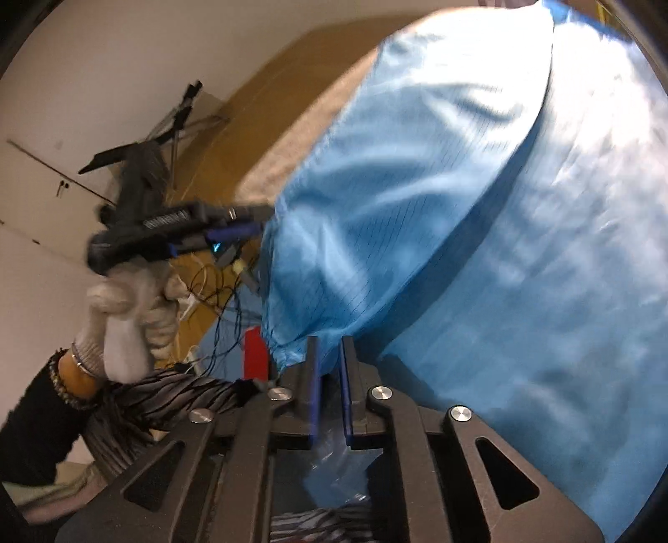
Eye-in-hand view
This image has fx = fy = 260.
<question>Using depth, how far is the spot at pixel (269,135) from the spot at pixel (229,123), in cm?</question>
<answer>72.2 centimetres</answer>
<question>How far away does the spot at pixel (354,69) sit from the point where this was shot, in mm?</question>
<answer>324 millimetres</answer>
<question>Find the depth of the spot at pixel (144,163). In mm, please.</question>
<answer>163 millimetres</answer>
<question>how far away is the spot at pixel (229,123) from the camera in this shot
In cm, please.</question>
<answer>147.1 centimetres</answer>
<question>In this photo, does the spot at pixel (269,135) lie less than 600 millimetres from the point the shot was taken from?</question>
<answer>Nope</answer>
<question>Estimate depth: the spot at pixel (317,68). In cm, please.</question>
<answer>110.9 centimetres</answer>
